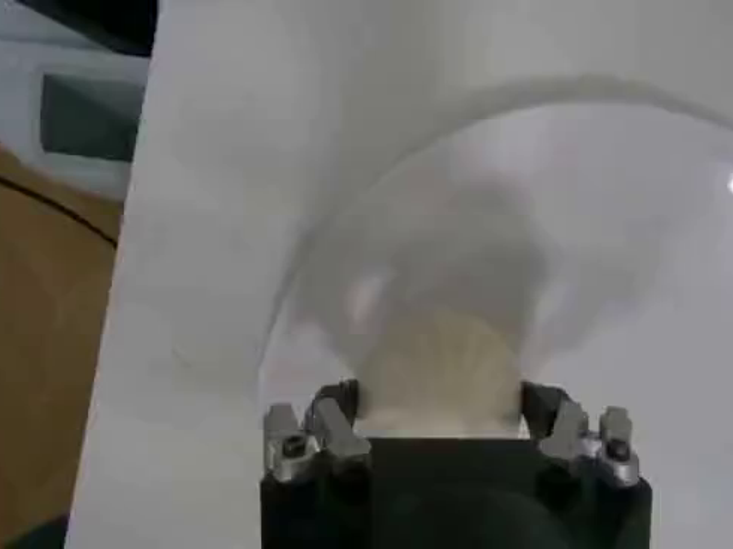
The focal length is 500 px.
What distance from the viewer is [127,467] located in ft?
0.90

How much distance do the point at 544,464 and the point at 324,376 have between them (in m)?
0.14

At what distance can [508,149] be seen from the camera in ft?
0.82

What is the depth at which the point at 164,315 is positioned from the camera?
27.4 centimetres

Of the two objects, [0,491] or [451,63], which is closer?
[451,63]

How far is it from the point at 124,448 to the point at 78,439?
1046 millimetres

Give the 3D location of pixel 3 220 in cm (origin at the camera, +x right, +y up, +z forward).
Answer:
(-78.3, 11.7, 115.1)

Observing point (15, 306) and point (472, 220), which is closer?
point (472, 220)

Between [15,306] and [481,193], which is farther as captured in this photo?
[15,306]

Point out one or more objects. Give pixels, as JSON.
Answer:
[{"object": "bun", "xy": [438, 381]}]

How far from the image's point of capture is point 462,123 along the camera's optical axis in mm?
262

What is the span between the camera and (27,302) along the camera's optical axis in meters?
1.15

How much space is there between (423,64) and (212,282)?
0.16 m

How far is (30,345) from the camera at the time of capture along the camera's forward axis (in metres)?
1.15

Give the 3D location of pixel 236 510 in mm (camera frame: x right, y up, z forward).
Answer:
(-68, -126, 267)

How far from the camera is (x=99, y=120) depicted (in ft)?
2.80

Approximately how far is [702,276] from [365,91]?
20.4cm

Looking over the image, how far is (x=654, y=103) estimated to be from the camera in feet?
0.82
